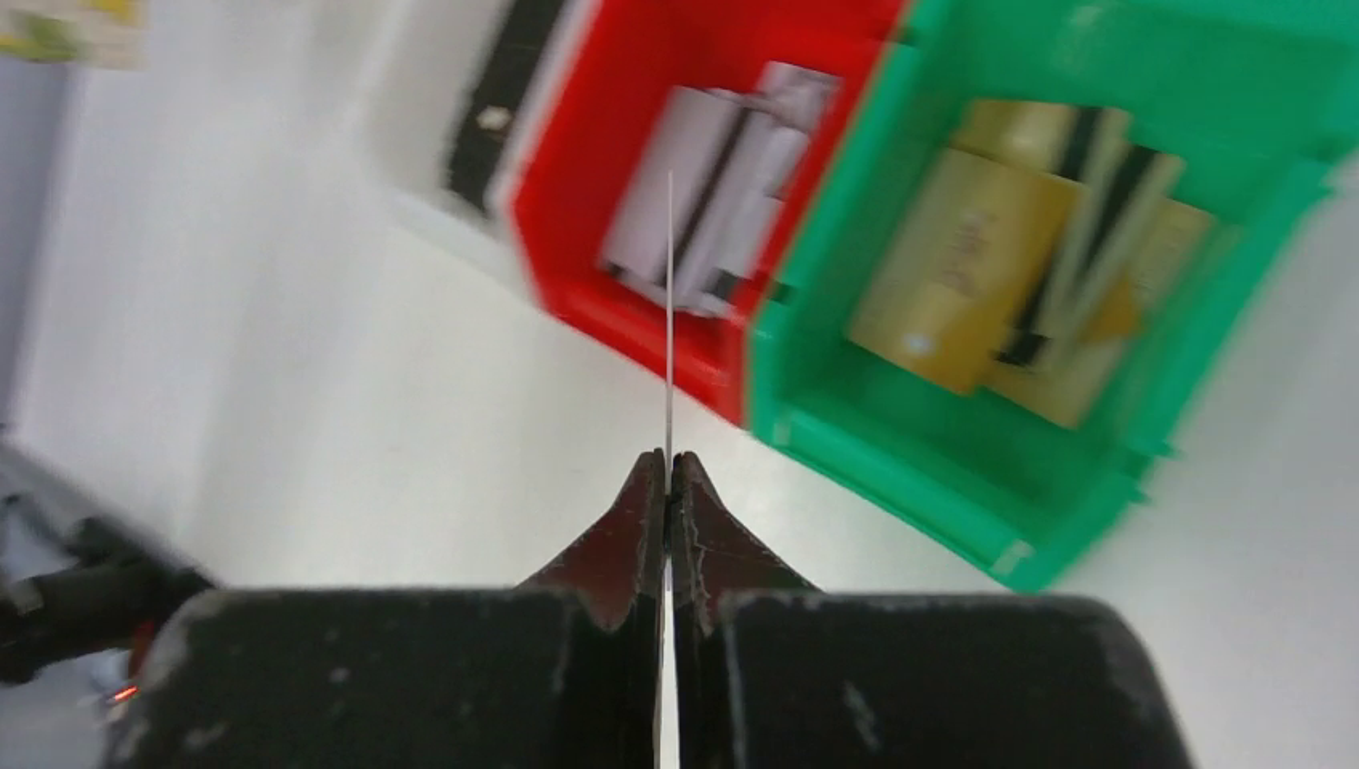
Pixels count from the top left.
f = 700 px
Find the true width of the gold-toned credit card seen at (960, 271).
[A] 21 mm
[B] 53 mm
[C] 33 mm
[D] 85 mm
[B]
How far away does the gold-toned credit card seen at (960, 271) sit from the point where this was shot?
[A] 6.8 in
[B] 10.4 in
[B]
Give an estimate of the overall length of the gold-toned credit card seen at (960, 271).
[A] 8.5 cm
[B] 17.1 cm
[A]
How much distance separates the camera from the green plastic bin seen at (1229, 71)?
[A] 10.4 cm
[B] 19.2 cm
[B]
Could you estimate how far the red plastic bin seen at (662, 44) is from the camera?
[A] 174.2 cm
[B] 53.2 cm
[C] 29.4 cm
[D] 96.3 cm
[C]
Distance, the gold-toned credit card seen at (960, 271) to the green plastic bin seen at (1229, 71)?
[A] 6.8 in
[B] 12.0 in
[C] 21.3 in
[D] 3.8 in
[D]
